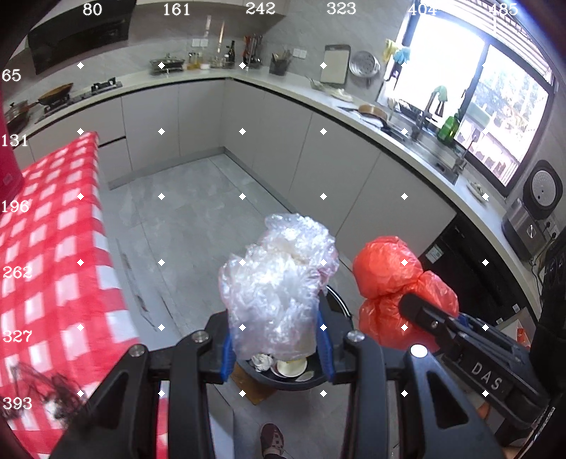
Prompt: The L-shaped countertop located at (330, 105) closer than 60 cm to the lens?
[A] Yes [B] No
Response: B

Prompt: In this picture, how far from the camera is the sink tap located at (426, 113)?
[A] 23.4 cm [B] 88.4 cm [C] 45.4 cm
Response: B

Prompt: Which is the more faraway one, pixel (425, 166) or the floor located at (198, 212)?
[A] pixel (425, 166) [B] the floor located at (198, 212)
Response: B

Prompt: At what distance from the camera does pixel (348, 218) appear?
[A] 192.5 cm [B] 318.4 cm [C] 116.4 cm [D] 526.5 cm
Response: C

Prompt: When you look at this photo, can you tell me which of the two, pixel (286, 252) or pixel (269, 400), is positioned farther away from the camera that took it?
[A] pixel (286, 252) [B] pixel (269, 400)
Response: B

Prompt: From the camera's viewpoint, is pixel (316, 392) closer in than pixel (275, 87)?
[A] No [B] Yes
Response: B

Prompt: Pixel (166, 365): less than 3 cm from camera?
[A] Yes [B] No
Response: B

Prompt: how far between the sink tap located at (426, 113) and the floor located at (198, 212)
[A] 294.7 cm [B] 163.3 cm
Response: B

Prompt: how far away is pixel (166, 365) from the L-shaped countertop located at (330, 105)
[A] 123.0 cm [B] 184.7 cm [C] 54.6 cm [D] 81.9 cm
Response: A

